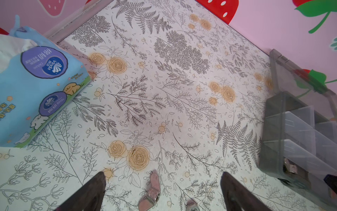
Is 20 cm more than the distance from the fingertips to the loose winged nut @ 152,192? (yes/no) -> yes
